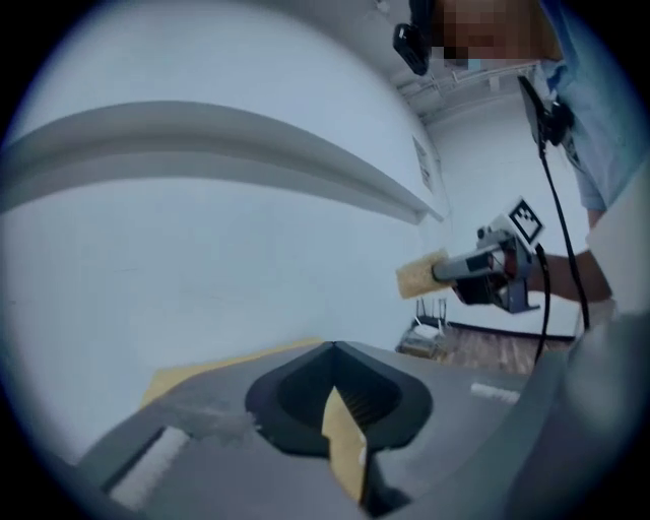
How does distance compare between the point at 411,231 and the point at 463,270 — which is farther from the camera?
the point at 411,231

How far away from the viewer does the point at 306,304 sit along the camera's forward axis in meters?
0.605

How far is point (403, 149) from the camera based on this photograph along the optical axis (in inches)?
35.76

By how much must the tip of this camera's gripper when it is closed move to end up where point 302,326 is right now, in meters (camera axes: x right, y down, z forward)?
(-0.111, 0.206, 0.480)

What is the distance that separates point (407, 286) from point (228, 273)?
480mm

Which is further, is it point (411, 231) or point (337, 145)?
point (411, 231)

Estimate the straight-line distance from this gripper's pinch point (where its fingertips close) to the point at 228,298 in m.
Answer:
0.453

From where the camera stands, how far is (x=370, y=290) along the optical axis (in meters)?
0.875

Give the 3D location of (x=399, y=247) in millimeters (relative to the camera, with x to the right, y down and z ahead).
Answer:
(552, -118, 1110)

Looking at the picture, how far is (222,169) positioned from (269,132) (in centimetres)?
19.5

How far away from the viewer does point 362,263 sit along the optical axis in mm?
822

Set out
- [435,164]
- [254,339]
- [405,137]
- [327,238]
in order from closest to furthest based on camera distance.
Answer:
[254,339], [327,238], [405,137], [435,164]

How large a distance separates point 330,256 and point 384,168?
1.814 ft

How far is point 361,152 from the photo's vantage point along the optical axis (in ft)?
1.937

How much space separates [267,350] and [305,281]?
0.971ft

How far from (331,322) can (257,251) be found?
0.455 metres

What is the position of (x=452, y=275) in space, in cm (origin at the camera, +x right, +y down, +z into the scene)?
(16.2, 1.7, 16.6)

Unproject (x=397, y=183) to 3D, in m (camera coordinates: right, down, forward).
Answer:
(0.416, -0.474, 0.808)

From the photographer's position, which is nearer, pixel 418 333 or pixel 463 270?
pixel 463 270

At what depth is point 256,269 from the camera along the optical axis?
48.4 centimetres

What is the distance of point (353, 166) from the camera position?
25.29 inches

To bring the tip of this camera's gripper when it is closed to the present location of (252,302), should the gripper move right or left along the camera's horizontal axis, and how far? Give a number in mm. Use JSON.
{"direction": "left", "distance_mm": 259}

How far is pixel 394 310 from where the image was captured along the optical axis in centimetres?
109.3

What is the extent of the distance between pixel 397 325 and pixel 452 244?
134.2 centimetres

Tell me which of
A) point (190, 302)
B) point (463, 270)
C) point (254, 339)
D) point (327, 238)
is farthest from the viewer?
point (327, 238)

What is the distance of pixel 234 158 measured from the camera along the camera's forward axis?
0.416 metres

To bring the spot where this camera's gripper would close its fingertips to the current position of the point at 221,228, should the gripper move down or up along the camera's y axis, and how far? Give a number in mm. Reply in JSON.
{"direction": "up", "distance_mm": 161}
